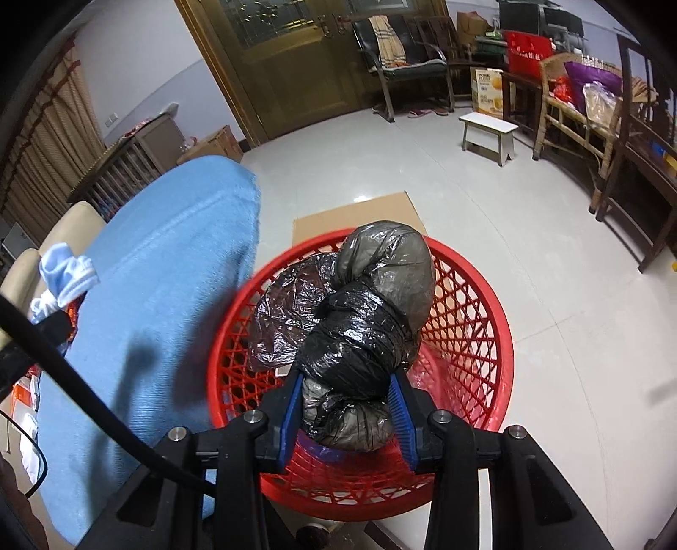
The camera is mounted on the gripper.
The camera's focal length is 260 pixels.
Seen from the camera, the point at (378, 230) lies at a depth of 12.3 centimeters.
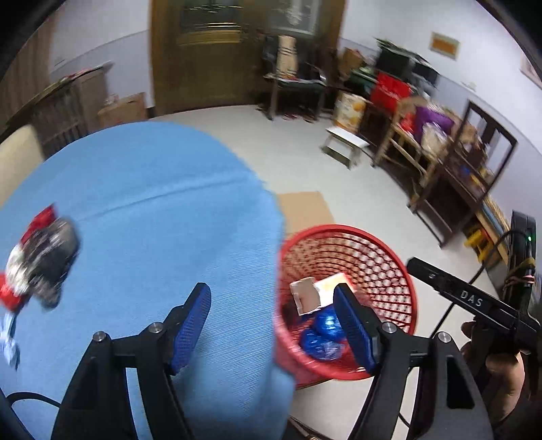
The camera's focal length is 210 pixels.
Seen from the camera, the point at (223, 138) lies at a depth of 160.9 centimeters.
